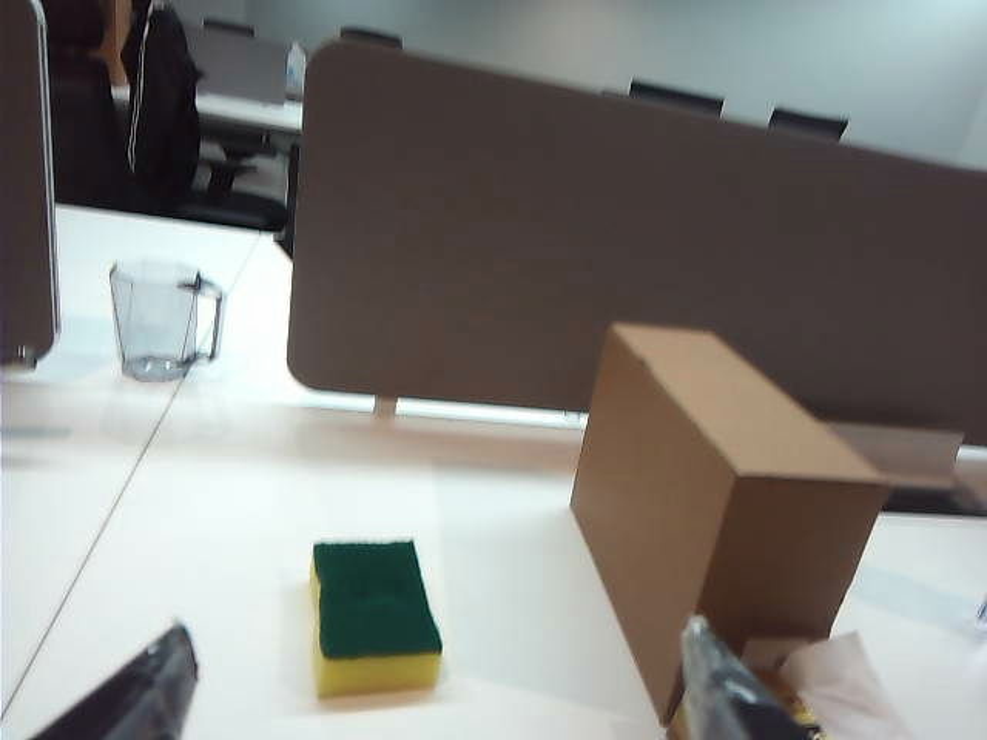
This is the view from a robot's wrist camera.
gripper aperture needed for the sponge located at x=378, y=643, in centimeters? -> ~6.8 centimeters
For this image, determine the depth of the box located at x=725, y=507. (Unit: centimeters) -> ~36.9 centimeters
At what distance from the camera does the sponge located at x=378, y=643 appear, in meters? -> ~0.403 meters
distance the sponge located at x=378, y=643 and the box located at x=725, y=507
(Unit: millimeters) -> ~209 millimeters
